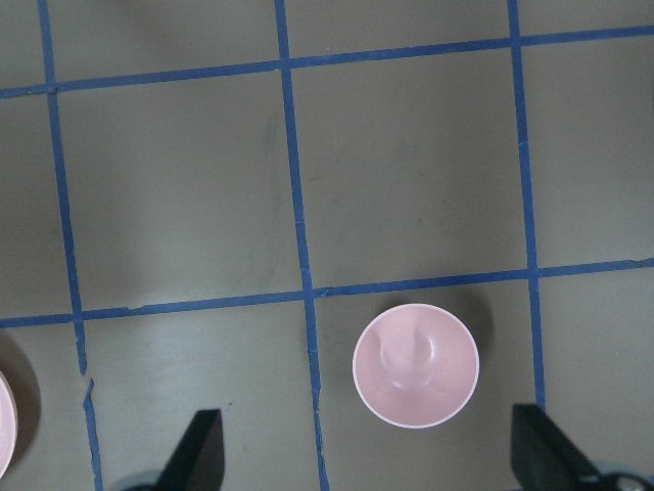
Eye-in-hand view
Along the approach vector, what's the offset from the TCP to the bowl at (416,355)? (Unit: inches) About 12.9 inches, forward only.
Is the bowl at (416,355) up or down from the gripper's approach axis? It's down in the gripper's frame.
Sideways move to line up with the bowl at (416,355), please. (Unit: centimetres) Just about 7.6 centimetres right.
